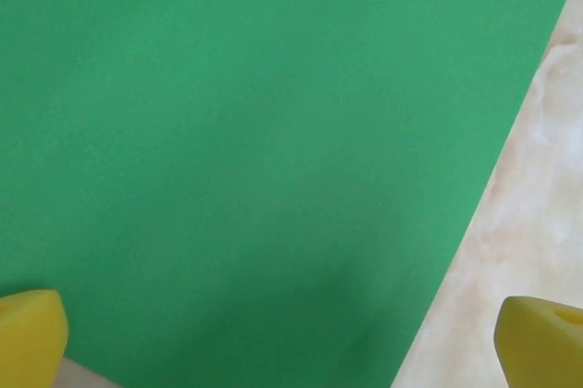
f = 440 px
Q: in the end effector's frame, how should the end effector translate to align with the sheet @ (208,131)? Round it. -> Left by 0.02 meters, up by 0.03 meters
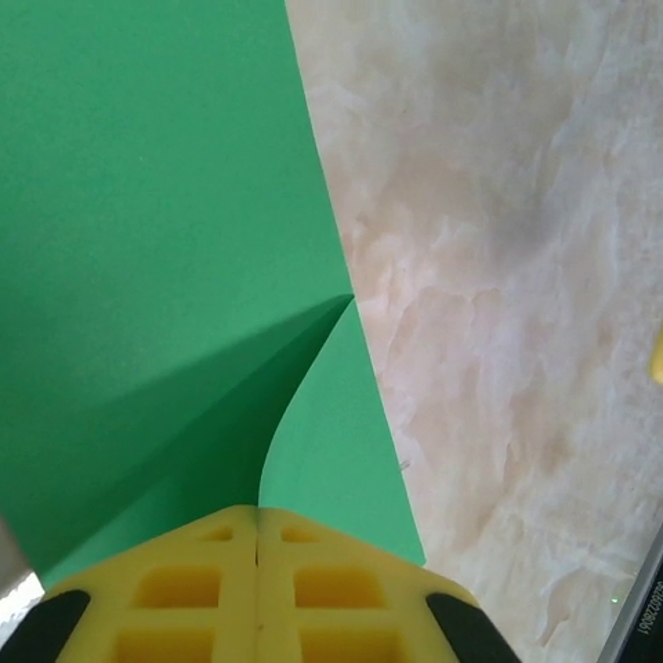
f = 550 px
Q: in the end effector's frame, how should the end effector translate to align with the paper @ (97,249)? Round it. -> Left by 0.03 meters, up by 0.04 meters
